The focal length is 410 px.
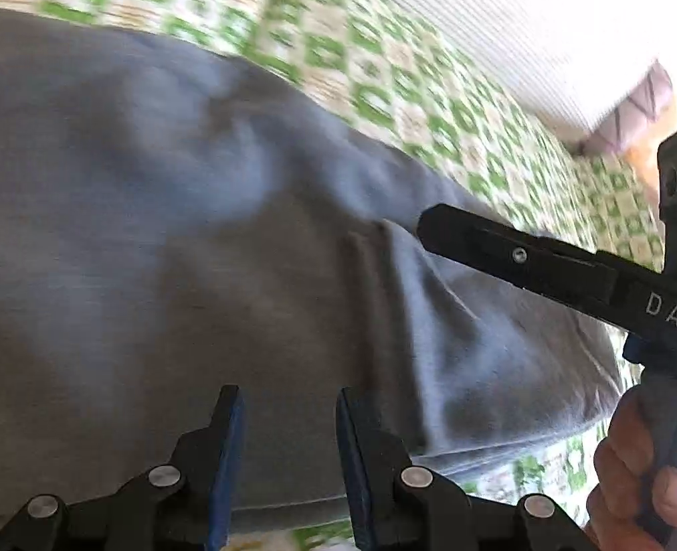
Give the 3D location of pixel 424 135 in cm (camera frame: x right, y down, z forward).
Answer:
(8.6, -13.6, 38.3)

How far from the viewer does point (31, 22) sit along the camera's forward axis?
13.9 cm

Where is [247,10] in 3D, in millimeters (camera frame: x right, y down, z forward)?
(-74, -242, 312)

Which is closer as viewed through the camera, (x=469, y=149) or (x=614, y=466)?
(x=614, y=466)

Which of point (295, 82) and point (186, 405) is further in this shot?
point (295, 82)

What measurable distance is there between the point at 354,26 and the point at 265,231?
30.5 centimetres

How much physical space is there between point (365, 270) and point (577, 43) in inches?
25.59

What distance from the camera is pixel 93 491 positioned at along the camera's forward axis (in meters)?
0.112

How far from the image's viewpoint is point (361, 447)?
0.093m

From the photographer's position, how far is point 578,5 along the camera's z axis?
1.521ft

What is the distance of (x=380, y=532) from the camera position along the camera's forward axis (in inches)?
2.72

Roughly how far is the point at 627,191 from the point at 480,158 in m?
0.477

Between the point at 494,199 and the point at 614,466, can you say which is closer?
the point at 614,466

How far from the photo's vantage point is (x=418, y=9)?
491 mm

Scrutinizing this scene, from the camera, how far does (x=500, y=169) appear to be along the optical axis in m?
0.463

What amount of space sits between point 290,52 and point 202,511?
1.161ft

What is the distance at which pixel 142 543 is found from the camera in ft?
0.180
